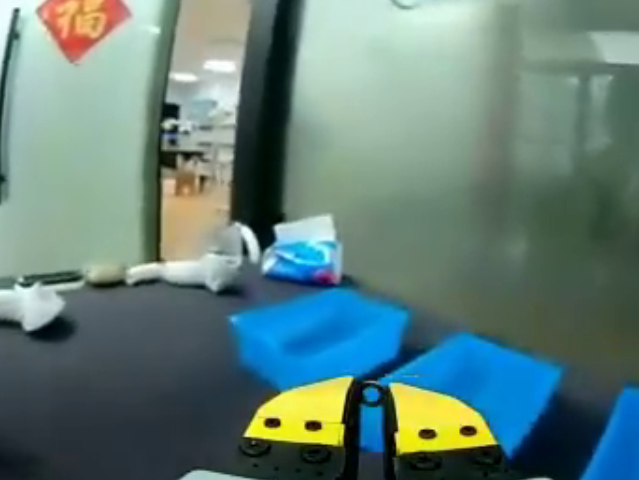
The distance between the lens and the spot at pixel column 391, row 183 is 64.1 cm.
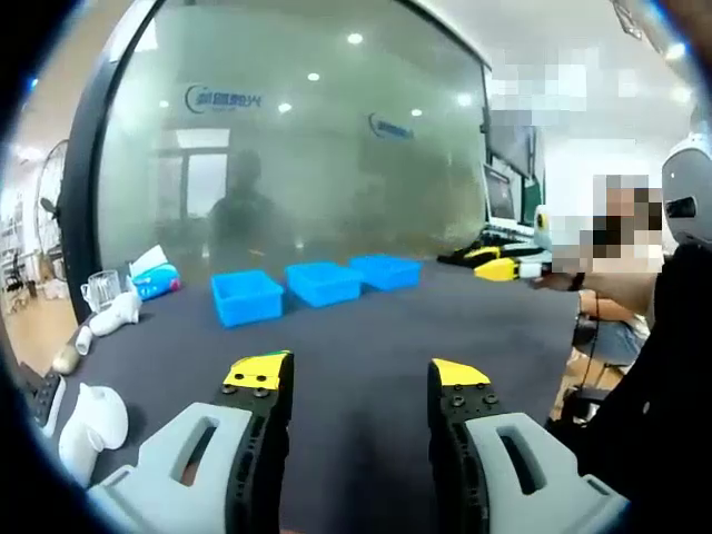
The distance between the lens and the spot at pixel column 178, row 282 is 45.7 cm.
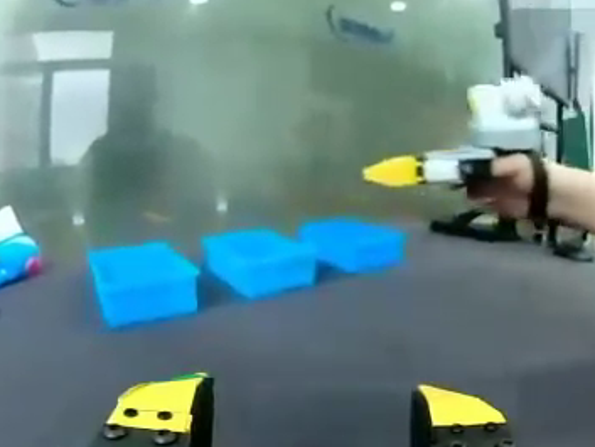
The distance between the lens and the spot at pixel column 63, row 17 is 48.0 cm.
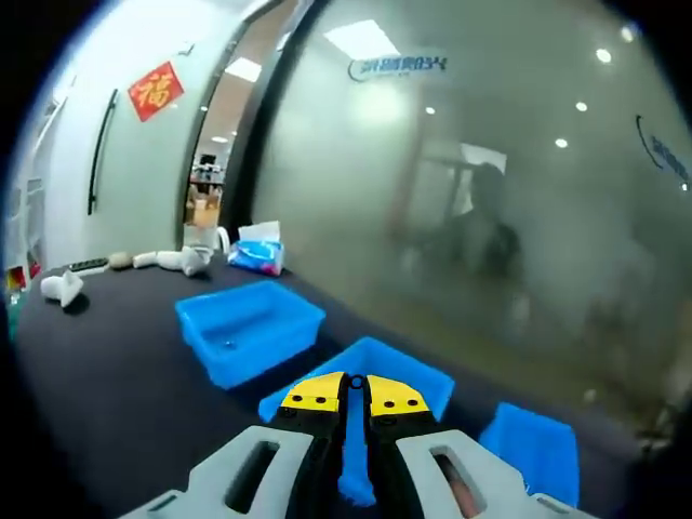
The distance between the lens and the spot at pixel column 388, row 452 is 4.9 cm.
